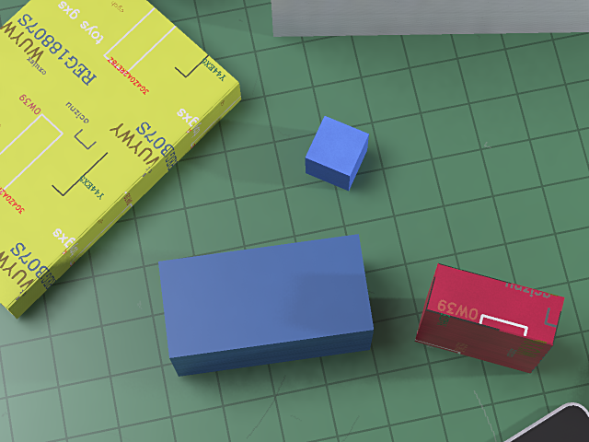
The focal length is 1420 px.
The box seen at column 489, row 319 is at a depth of 77.5 centimetres.
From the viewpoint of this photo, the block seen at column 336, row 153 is 86.2 centimetres away.
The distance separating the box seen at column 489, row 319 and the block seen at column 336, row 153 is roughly 15.2 centimetres.
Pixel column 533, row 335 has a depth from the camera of 77.2 centimetres.
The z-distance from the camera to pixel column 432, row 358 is 85.5 centimetres.
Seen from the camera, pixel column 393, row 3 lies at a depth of 87.1 centimetres.
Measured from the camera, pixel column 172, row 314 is 80.6 centimetres away.
